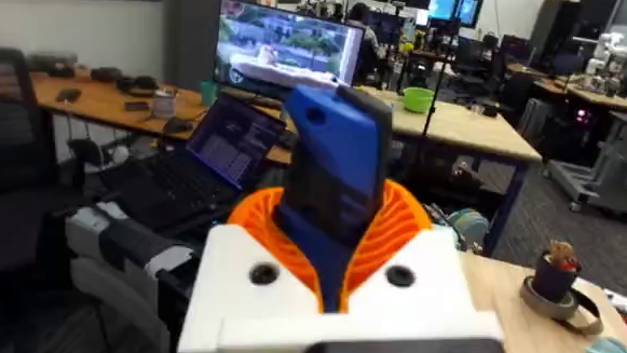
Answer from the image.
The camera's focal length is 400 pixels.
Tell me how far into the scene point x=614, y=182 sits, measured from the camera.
305.1 cm.
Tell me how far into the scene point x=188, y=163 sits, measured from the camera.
103.6 cm.
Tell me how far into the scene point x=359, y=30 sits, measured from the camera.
133.3 cm.
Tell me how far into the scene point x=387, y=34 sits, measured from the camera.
418.6 cm.
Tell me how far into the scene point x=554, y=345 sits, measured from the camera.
70.2 cm.
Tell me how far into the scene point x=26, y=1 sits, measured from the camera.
176.9 cm.
